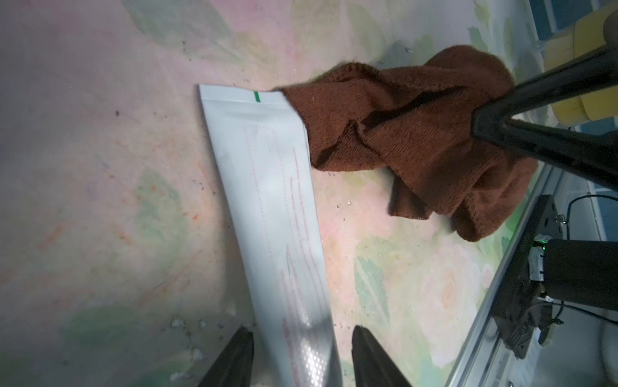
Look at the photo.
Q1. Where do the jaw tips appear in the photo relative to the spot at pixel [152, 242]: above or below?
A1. Below.

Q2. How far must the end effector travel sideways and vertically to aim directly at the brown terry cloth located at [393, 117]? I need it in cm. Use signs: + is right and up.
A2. (5.6, 7.3)

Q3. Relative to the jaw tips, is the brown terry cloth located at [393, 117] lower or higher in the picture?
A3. Higher.

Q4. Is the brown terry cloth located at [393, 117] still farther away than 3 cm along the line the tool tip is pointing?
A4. Yes.

